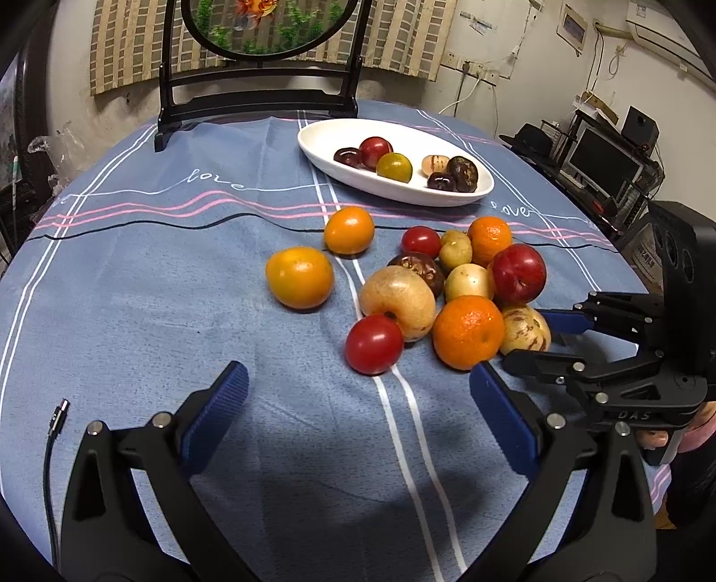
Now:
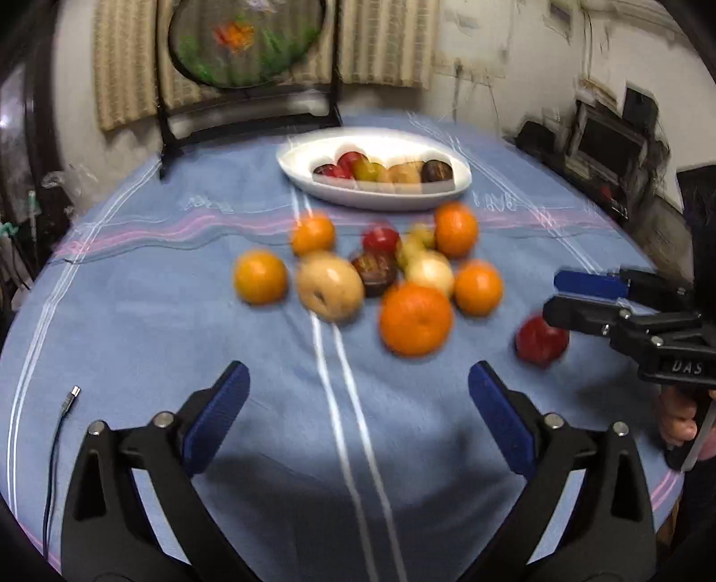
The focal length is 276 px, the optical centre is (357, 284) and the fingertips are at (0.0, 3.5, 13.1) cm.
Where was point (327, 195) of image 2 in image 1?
[354, 182]
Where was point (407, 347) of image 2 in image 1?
[468, 364]
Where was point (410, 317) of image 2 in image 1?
[473, 333]
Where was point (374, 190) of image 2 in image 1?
[401, 183]
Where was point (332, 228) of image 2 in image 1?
[371, 222]
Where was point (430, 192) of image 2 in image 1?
[456, 191]
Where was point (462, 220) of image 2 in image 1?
[498, 227]
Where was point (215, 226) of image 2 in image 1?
[226, 203]
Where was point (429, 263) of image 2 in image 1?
[473, 269]
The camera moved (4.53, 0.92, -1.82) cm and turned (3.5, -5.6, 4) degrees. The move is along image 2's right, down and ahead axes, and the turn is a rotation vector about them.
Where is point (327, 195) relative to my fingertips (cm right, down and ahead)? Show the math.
Match in image 1: (354, 182)
Lens distortion: small
Corrected for the turn = (354, 182) rotated by (-3.5, 5.6, -4) degrees = (374, 200)
Disparity in x = 374 - 327 = 47 px
Pixels from centre = 374 - 357 = 17 px
Depth = (focal length · move right - pixels from centre · move ahead) / disparity = (276 · 4.53 - 17 · (-1.82)) / 47 = (1250.28 - (-30.94)) / 47 = 1281.22 / 47 = 27.3 cm
Right of the camera ≈ -3.1 cm
Down from the camera ≈ -9.1 cm
Offset = (right, down, depth) - fingertips = (-3.1, -9.1, 27.3) - (0.0, 3.5, 13.1) = (-3.1, -12.6, 14.2) cm
Between the fingers? no
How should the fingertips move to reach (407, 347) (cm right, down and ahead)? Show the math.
Match in image 1: (468, 364)
Lens distortion: too large to triangulate
Depth ≈ 15.1 cm
Right of the camera ≈ 2.8 cm
Down from the camera ≈ 3.6 cm
Offset = (right, down, depth) - fingertips = (2.8, 3.6, 15.1) - (0.0, 3.5, 13.1) = (2.8, 0.1, 2.0) cm
Between the fingers? no
